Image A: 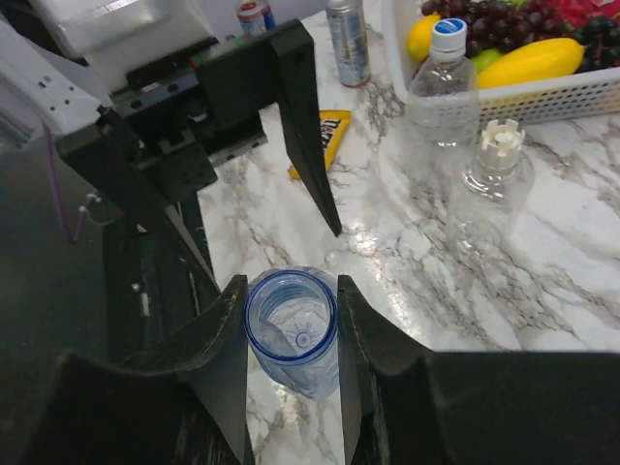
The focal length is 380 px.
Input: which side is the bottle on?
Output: right
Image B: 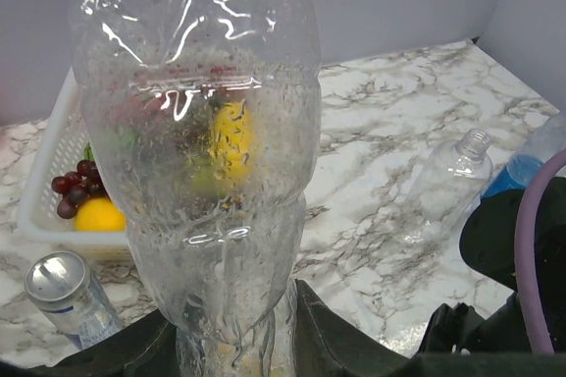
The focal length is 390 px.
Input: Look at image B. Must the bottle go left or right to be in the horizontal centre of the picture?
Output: left
